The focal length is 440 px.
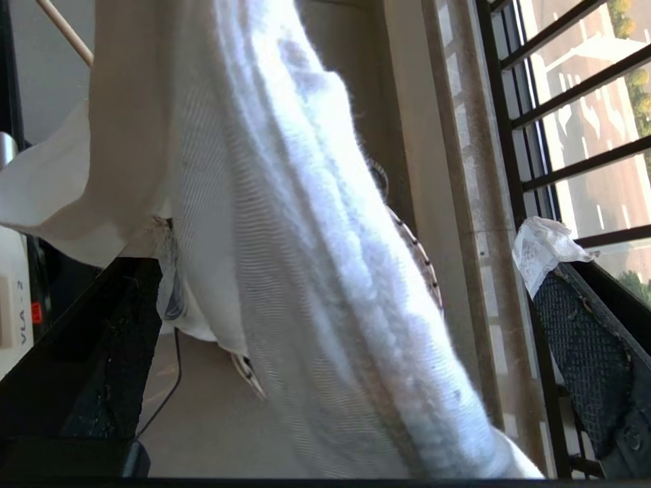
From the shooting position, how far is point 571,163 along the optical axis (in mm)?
840

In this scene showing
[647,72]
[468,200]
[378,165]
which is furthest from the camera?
[378,165]

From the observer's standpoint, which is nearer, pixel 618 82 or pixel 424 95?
pixel 618 82

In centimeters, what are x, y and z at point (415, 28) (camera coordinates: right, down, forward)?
(21.2, -50.8, 104.0)

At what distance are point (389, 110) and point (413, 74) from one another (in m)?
0.122

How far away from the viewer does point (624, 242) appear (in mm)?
716

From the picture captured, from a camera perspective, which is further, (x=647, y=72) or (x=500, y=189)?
(x=500, y=189)

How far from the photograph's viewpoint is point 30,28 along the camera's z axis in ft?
2.928

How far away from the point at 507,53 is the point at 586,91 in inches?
8.28

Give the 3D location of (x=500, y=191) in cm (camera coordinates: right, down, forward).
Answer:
(36.2, -10.9, 91.8)

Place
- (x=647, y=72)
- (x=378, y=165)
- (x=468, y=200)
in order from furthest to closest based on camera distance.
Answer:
(x=378, y=165)
(x=468, y=200)
(x=647, y=72)

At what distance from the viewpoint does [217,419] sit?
847 millimetres

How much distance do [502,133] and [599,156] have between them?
203 mm

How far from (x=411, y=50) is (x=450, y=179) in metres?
0.357

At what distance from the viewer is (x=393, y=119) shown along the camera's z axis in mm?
1137

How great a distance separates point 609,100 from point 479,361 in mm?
524

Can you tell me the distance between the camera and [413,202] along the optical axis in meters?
1.074

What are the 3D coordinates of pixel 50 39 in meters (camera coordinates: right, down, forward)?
(-0.577, -0.429, 0.903)

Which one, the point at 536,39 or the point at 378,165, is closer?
the point at 536,39

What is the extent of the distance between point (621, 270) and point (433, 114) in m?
0.486

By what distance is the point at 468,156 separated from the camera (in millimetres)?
907

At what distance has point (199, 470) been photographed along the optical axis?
820mm

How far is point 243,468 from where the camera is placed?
33.25 inches
